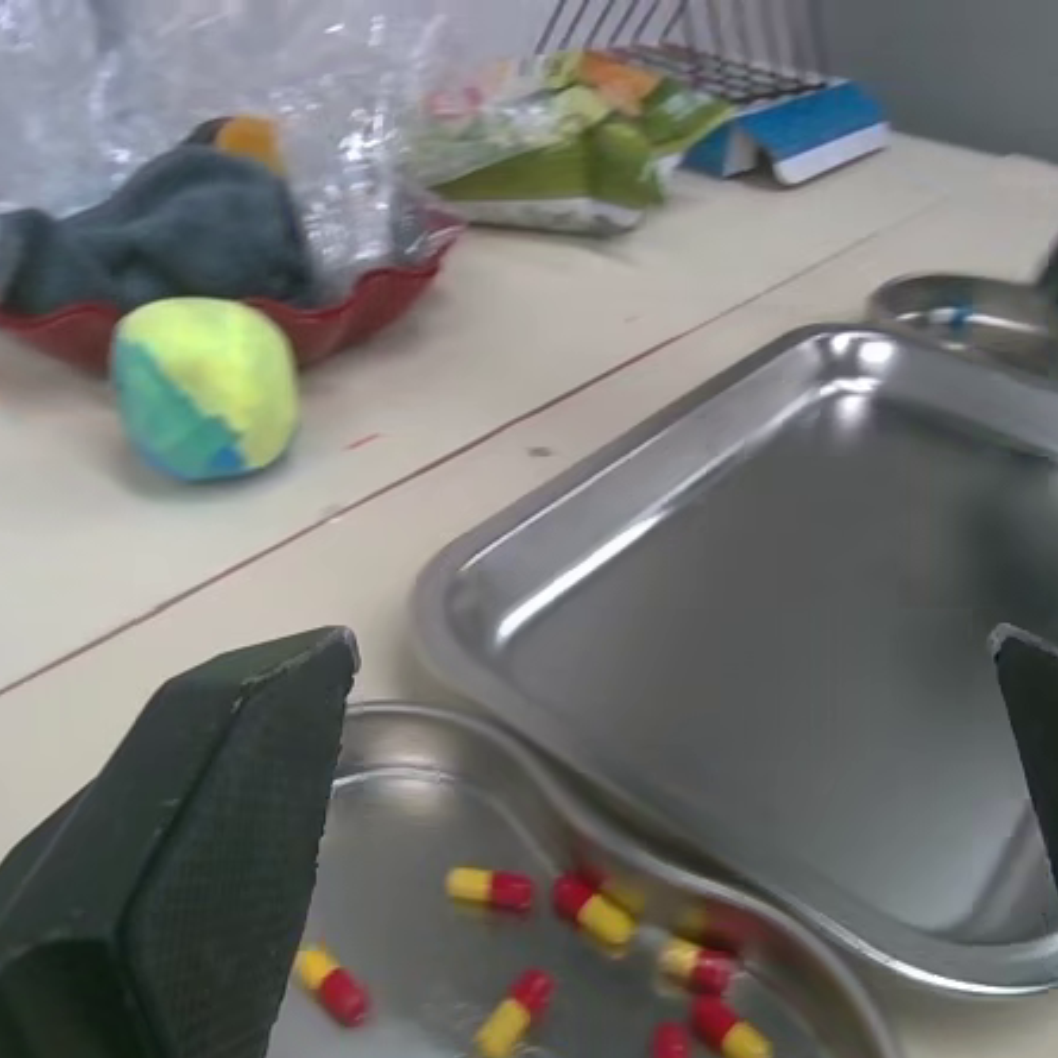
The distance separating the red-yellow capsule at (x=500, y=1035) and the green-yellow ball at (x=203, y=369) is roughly 24.2 centimetres.
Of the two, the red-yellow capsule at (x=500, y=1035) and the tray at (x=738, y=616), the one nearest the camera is the red-yellow capsule.
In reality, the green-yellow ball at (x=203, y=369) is 6.1 centimetres wide.
